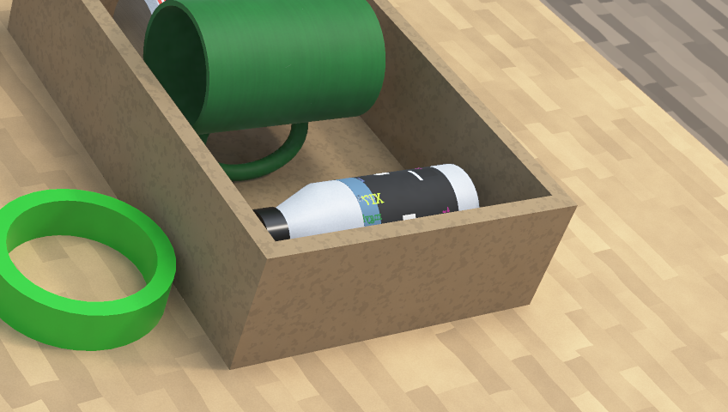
What's the distance from my viewpoint to the mug located at (266,66) (inches)? Reply in plain English. Roughly 32.0 inches.
I need to know which is nearer the camera, the point at (584,227) or the point at (464,256). Reply in plain English. Going with the point at (464,256).
How far from the camera would you say the point at (472,99) is (inches)? Reply in plain English. Close to 34.9 inches.
